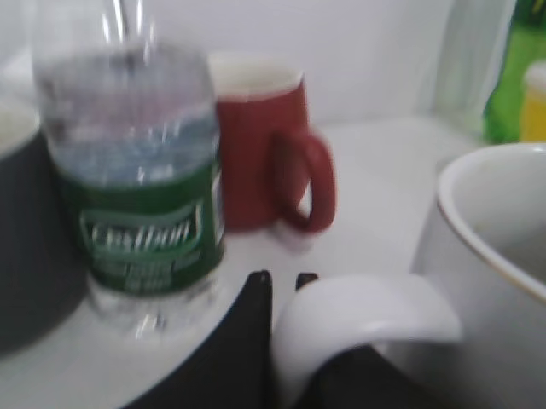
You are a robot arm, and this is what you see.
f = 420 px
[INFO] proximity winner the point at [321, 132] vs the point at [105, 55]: The point at [105, 55].
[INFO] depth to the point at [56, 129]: 13 centimeters.
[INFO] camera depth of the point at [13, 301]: 15 centimeters.
